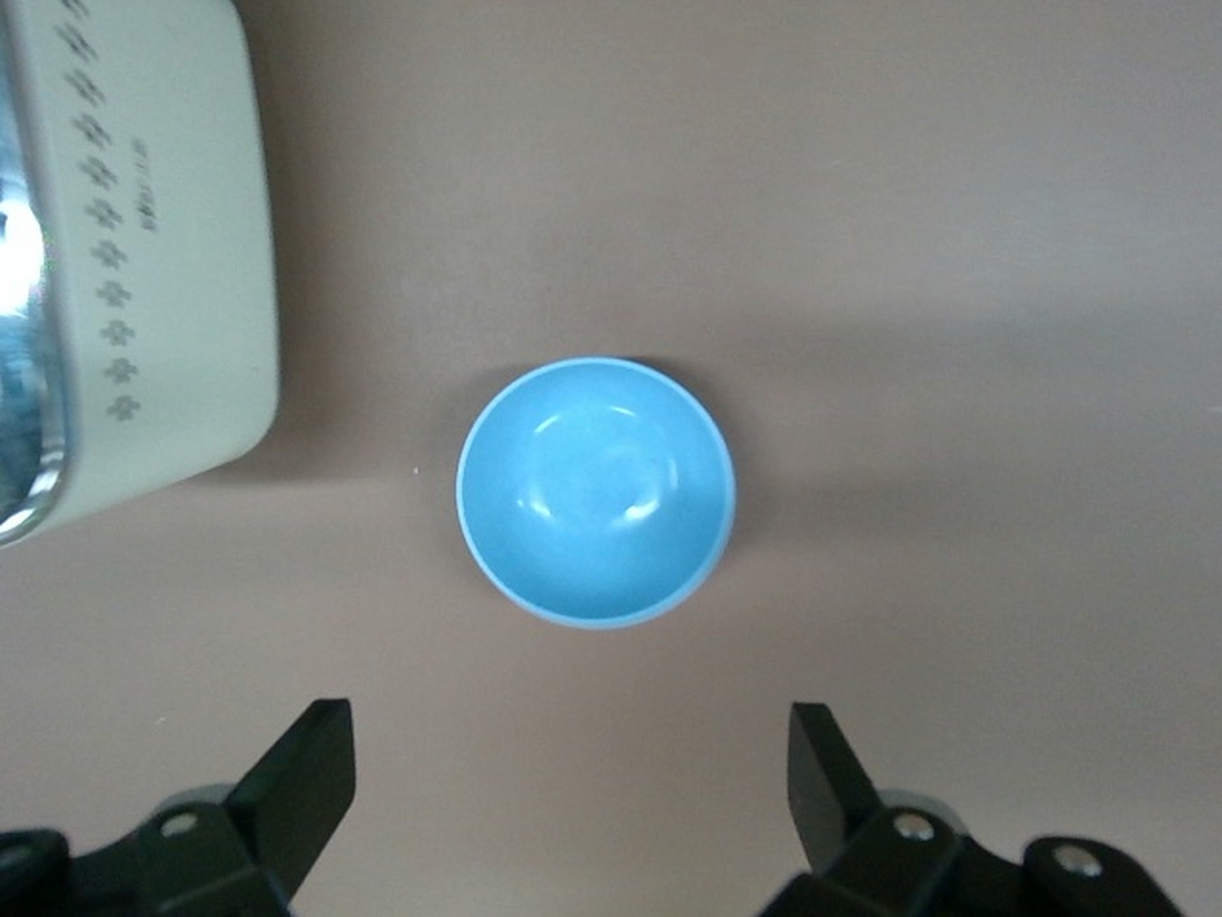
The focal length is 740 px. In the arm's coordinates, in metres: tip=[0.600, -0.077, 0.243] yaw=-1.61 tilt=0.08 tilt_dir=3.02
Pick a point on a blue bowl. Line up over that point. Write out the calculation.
Blue bowl: pixel (596, 472)
Going straight down, the gripper lands at: (600, 512)
Gap right in the picture ~ -0.001 m
Gap up in the picture ~ 0.022 m
Picture right, in the arm's axes = (cos(yaw), sin(yaw)) = (cos(-1.61), sin(-1.61)) = (-0.039, -0.999)
Picture up, in the arm's axes = (-sin(yaw), cos(yaw)) = (0.999, -0.039)
Move = gap right * picture right + gap up * picture up = -0.001 * (-0.039, -0.999) + 0.022 * (0.999, -0.039) = (0.022, 0.000) m
Goal = tip + move = (0.600, -0.077) + (0.022, 0.000) = (0.622, -0.077) m
Length of the move = sqrt(0.022**2 + 0.000**2) = 0.022 m
Already lined up (within 0.02 m)? 0.022 >= 0.02, so no
